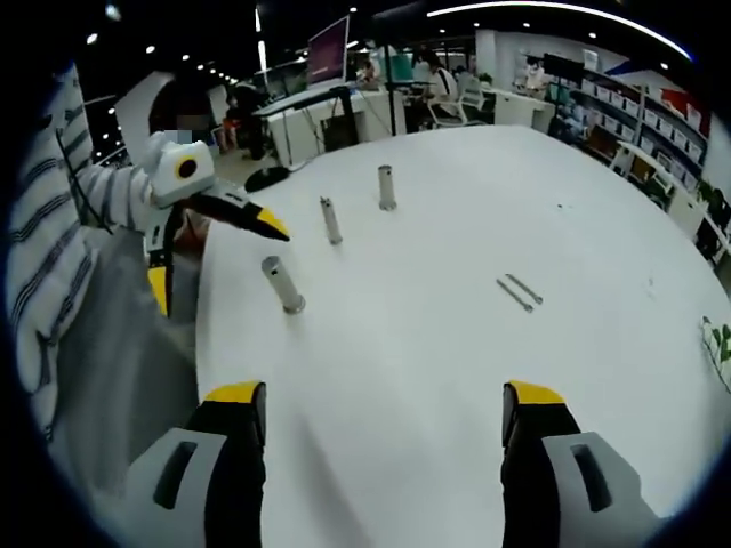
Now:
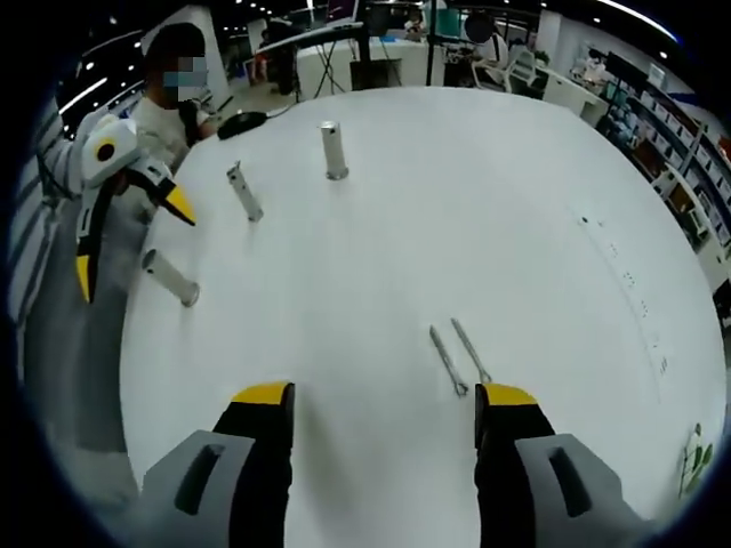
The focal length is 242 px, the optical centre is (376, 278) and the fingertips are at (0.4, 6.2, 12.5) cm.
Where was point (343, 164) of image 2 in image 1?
[392, 198]
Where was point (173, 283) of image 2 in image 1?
[284, 289]
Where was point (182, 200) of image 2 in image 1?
[274, 220]
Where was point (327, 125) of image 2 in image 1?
[384, 168]
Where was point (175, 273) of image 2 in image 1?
[288, 279]
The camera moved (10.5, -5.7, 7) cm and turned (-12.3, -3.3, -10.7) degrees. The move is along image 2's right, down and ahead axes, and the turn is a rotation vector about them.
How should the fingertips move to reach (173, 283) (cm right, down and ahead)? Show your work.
Match in image 1: (284, 289)
Lens distortion: too large to triangulate
Estimated depth ≈ 15.4 cm
Right of the camera ≈ -17.6 cm
Down from the camera ≈ 0.4 cm
From the fingertips = (right, down, depth) − fingertips = (-17.6, 0.4, 15.4) − (0.4, 6.2, 12.5) = (-18.0, -5.8, 2.9) cm
Between the fingers? no
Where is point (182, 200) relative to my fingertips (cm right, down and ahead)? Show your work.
Match in image 1: (274, 220)
Lens distortion: too large to triangulate
Estimated depth ≈ 18.1 cm
Right of the camera ≈ -20.3 cm
Down from the camera ≈ -8.2 cm
From the fingertips = (right, down, depth) − fingertips = (-20.3, -8.2, 18.1) − (0.4, 6.2, 12.5) = (-20.7, -14.4, 5.6) cm
Between the fingers? no
